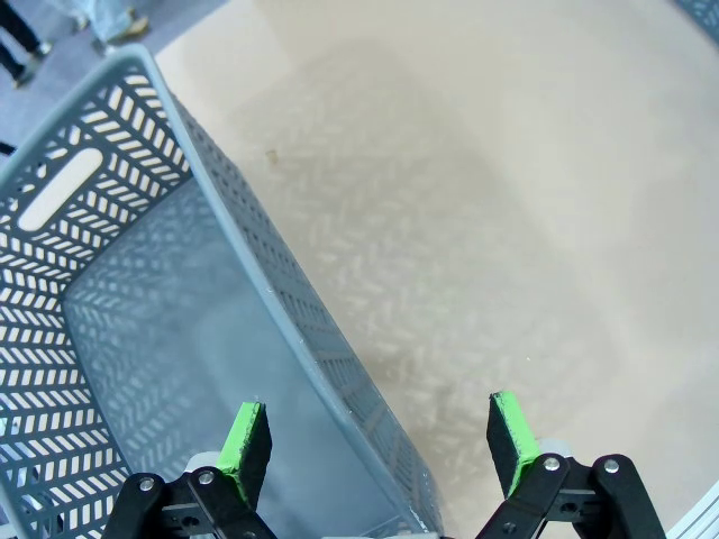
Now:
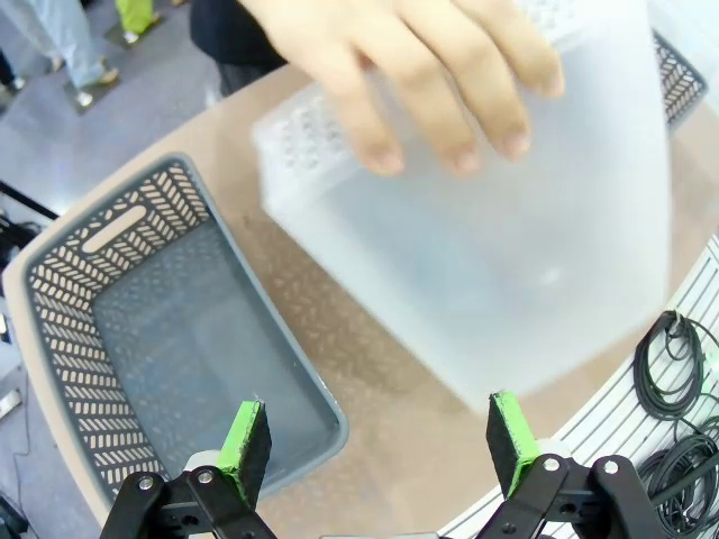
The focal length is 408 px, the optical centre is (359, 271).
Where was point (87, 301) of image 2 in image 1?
[53, 296]
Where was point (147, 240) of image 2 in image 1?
[119, 201]
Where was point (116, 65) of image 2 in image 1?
[145, 13]
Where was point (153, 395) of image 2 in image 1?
[145, 435]
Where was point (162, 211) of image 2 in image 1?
[130, 153]
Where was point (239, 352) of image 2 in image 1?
[266, 376]
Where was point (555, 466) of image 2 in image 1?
on the gripper
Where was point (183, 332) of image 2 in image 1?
[180, 343]
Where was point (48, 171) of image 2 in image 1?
hidden
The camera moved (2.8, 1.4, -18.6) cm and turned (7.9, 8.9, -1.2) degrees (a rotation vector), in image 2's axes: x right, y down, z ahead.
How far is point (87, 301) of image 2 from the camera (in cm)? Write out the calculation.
Match in image 1: (53, 296)
Lens distortion: too large to triangulate
Depth by eye ≈ 41.9 cm
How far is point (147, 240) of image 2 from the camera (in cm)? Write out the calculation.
Match in image 1: (119, 201)
Lens distortion: too large to triangulate
Depth by eye ≈ 41.9 cm
